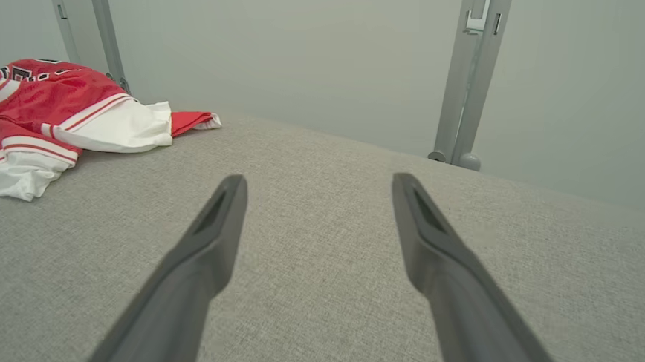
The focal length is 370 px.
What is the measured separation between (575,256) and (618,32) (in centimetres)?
42.9

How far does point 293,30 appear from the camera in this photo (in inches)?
30.22

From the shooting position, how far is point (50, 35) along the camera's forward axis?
90.6cm

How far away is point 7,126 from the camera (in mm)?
355

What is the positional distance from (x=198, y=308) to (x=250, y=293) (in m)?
0.191

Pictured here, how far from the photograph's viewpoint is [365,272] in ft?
0.896

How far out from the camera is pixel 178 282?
7.2 cm

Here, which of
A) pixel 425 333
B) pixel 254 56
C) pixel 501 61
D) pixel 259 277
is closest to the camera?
pixel 425 333

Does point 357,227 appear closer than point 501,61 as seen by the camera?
Yes

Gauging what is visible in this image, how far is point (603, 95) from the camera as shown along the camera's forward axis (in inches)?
22.69

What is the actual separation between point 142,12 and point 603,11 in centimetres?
102.7

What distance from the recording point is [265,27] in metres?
0.794

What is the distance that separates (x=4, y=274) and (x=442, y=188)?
391 millimetres

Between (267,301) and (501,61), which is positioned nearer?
(267,301)

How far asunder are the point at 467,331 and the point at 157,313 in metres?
0.055

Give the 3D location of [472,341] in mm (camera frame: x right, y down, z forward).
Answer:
(26, 28, 66)

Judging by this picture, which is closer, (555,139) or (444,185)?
(444,185)

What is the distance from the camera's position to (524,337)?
0.064 m

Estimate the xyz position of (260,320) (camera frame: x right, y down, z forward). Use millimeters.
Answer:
(-40, 89, 240)

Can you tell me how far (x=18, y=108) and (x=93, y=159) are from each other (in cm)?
9.1

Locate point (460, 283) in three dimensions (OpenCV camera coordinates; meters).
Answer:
(0.027, 0.020, 0.074)

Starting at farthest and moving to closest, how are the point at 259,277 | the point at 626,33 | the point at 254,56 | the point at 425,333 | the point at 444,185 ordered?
the point at 254,56, the point at 626,33, the point at 444,185, the point at 259,277, the point at 425,333

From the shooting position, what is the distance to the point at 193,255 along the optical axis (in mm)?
78
